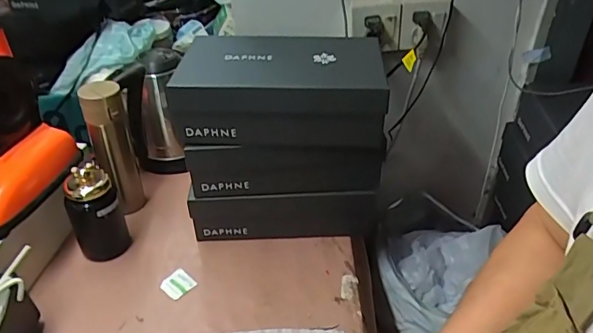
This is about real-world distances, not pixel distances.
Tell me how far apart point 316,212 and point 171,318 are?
0.269m

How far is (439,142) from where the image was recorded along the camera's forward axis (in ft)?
3.366

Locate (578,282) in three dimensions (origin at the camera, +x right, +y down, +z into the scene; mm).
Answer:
(145, 60, 250)

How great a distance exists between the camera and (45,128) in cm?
75.7

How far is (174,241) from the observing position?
807 millimetres

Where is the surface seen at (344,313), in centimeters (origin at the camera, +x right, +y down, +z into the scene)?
(7.0, 21.3, 70.5)

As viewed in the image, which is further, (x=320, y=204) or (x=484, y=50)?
(x=484, y=50)

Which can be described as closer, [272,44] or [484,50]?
[272,44]

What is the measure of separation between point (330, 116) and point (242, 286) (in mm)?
286

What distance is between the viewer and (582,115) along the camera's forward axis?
32.5 centimetres

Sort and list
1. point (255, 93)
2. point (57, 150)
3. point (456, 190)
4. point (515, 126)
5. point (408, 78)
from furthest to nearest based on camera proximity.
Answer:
point (456, 190), point (515, 126), point (408, 78), point (57, 150), point (255, 93)

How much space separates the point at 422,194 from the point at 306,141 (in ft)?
1.558

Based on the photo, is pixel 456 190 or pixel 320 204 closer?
pixel 320 204

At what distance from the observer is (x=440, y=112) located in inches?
38.65

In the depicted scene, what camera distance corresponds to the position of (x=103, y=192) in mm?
726

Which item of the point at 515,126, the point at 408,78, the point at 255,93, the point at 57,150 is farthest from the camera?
the point at 515,126

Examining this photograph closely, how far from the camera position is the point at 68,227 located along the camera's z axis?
75.3 cm

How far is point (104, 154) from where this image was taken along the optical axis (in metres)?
0.812

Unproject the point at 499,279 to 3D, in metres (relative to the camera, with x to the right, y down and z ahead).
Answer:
(0.161, 0.089, 0.385)

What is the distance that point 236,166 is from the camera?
72.8 cm

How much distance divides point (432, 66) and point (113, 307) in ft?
2.207

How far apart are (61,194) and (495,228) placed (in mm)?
692

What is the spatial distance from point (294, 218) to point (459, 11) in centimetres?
47.1
